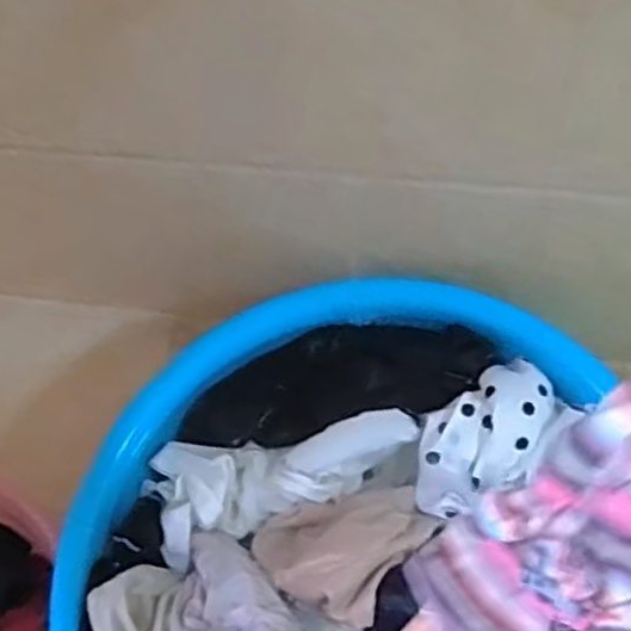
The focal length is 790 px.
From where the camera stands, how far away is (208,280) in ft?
2.63

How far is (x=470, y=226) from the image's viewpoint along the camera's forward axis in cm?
65.0

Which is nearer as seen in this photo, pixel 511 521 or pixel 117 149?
pixel 511 521

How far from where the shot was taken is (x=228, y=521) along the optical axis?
66.4cm

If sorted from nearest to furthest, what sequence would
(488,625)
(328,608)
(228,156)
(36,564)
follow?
(488,625) → (328,608) → (228,156) → (36,564)

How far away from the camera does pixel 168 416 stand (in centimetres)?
69.4

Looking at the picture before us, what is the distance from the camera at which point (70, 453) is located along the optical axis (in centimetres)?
84.6

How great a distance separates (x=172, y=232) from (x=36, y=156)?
0.444ft

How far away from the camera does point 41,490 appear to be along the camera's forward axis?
826 millimetres

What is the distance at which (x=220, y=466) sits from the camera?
66.7 cm

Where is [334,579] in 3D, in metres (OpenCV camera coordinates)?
(0.014, 0.197, 0.588)

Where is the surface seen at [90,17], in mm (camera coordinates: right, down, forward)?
(-152, -201, 542)

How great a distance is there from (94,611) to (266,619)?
12.6 cm

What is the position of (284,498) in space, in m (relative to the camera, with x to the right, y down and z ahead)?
(-0.026, 0.153, 0.662)

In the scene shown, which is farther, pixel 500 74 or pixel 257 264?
pixel 257 264

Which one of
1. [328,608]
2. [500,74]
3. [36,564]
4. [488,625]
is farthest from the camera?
[36,564]

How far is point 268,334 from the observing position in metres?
0.71

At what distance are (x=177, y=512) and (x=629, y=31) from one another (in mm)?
486

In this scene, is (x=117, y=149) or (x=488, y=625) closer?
(x=488, y=625)

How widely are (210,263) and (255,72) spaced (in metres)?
0.26

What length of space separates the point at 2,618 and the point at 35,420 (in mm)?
217

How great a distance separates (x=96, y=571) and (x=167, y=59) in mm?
401

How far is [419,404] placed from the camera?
673 mm
